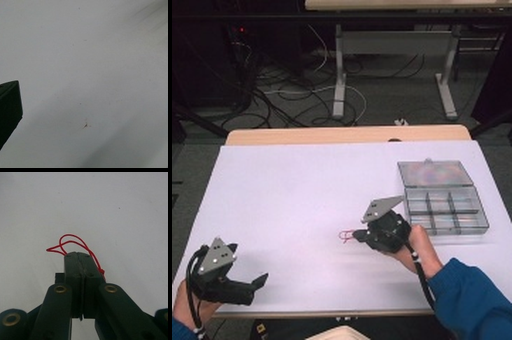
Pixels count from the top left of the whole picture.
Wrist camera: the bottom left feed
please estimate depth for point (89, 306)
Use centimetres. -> around 8.1 cm
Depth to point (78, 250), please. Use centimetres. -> around 19.7 cm
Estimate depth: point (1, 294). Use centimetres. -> around 15.8 cm
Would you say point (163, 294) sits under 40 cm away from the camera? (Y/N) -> Y
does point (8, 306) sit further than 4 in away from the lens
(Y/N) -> Y
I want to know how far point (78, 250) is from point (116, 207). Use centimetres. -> around 9.8 cm
